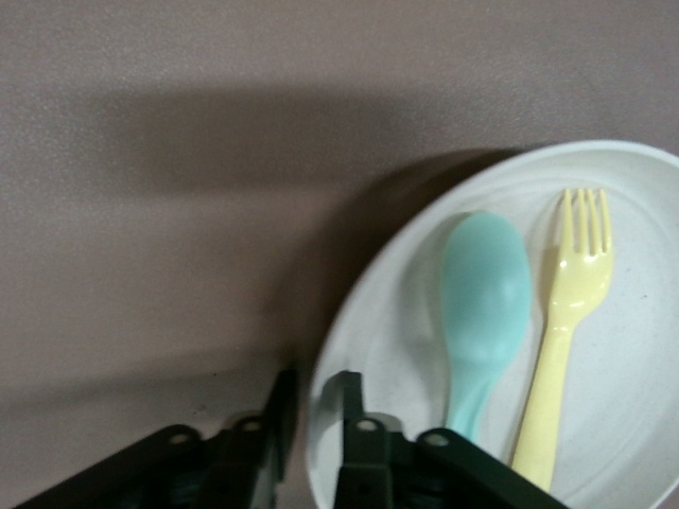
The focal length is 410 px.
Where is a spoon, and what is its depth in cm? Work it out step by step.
Pixel: (486, 269)
Endpoints: (444, 327), (526, 327)
Size in the image = 526 - 444 = 82 px
Real size ≈ 2.8 cm
Depth = focal length * real size / size in the image = 410 * 2.8 / 82 = 14.0 cm
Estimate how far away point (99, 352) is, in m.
0.132
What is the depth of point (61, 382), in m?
0.131
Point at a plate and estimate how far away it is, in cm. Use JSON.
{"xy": [619, 439], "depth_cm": 20.1}
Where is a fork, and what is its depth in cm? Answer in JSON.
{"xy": [580, 283], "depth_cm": 15.6}
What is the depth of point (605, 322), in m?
0.179
